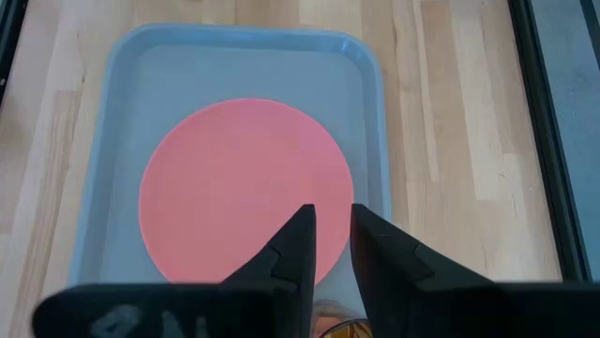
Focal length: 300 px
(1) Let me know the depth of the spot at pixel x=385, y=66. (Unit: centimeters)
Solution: 43.2 cm
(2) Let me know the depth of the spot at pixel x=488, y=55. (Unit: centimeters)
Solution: 45.1 cm
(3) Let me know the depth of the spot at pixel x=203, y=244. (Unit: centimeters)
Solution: 34.1 cm
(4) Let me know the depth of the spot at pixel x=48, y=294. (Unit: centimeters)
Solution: 32.8 cm
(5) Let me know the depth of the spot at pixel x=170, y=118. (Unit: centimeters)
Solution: 38.5 cm
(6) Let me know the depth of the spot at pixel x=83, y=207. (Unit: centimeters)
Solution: 33.3 cm
